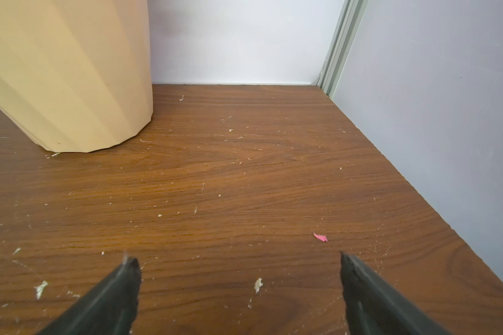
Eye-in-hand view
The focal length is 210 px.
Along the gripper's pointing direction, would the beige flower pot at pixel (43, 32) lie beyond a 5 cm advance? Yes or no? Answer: yes
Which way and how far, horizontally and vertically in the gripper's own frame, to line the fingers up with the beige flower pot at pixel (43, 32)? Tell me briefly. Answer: Go 15.7 cm left and 9.4 cm up.
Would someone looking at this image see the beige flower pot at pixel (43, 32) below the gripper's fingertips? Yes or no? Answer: No.
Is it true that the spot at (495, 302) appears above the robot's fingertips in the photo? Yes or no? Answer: No.
